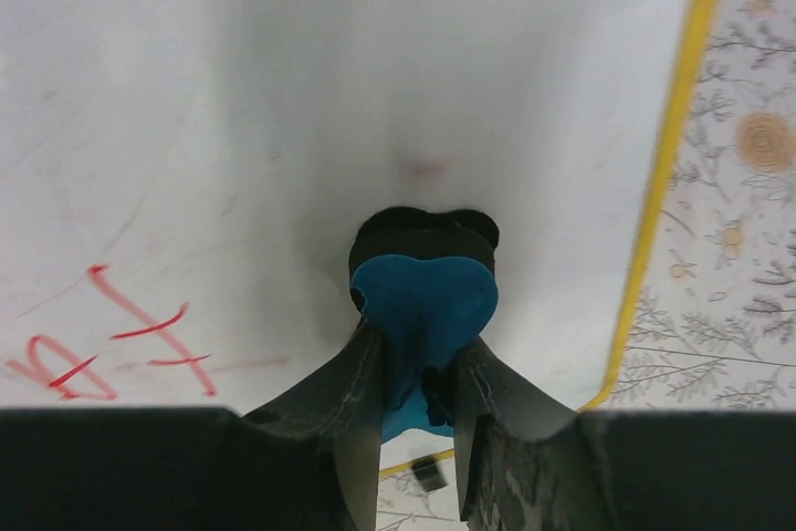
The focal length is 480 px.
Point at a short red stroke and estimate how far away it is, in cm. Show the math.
Pixel: (34, 371)
Edge pixels: (27, 354), (116, 393)
Span in pixels = √((116 − 27)² + (393 − 354)²) = 97 px
True span ≈ 2.6 cm
Depth = focal length × true span ÷ span in pixels = 480 × 2.6 ÷ 97 = 12.9 cm
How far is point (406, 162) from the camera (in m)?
0.114
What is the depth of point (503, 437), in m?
0.061
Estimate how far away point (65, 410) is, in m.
0.035
